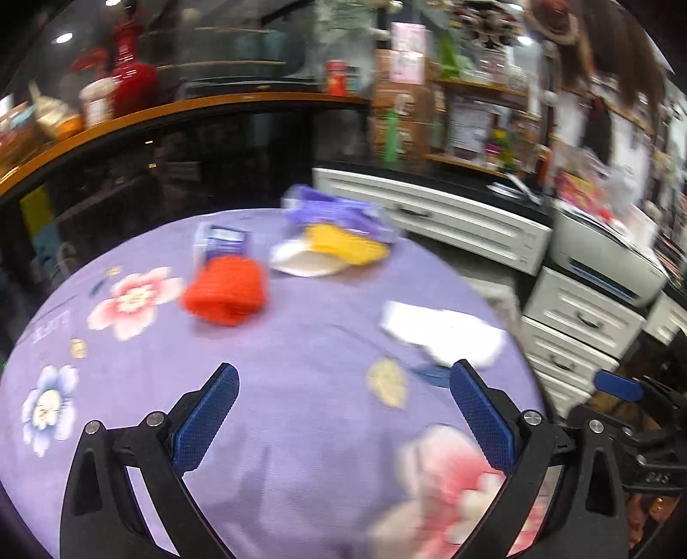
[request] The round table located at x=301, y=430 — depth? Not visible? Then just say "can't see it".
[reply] Seen from the camera, the round table located at x=301, y=430 lies at a depth of 16.7 centimeters.
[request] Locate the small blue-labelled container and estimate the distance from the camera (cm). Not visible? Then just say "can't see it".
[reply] x=221, y=240, 26.6 centimeters
